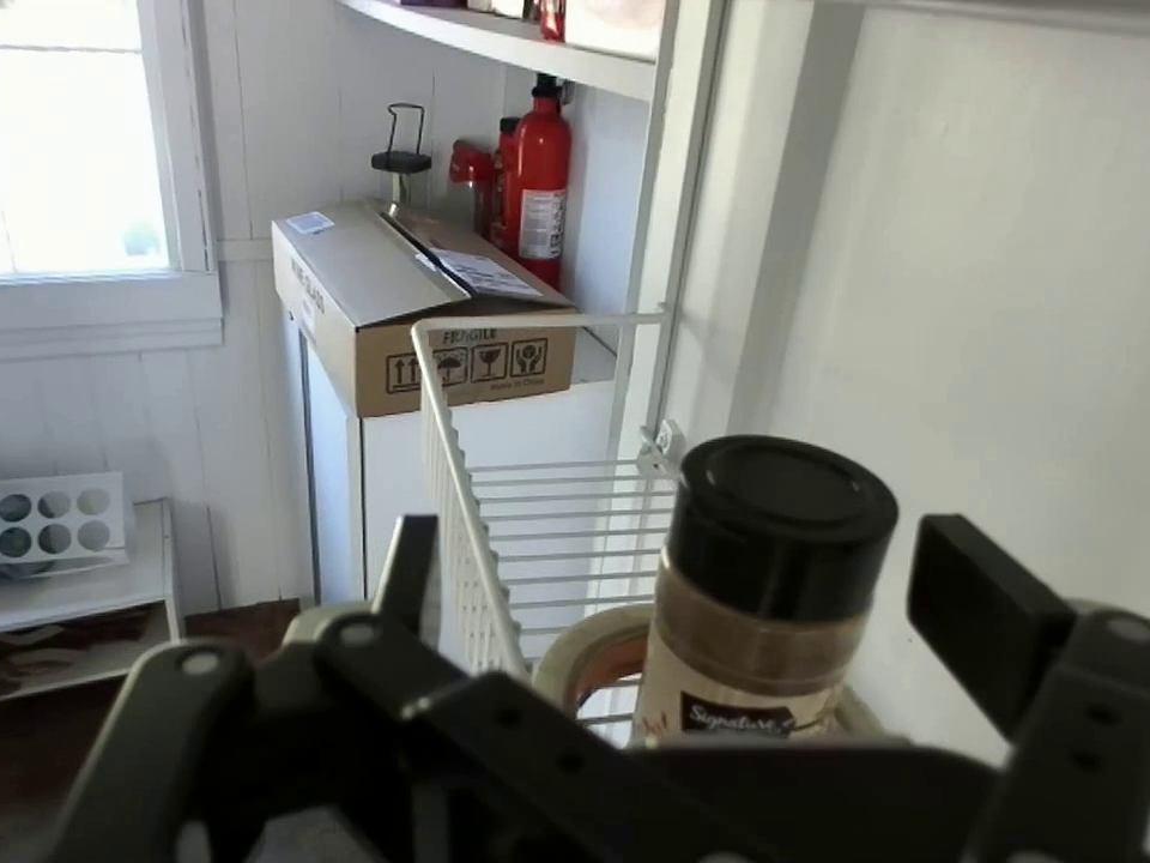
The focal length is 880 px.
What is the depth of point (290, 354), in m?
1.364
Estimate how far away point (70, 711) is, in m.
1.566
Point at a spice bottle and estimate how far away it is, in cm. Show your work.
Position in the image: (781, 507)
Edges: (658, 577), (864, 623)
Size in the image = √((864 − 658)² + (623 − 577)²) = 211 px
Actual size ≈ 4.1 cm
Depth = focal length × actual size ÷ size in the image = 880 × 4.1 ÷ 211 = 17.1 cm
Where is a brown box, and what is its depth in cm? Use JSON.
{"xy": [361, 253], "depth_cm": 105.8}
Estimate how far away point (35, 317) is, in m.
1.369
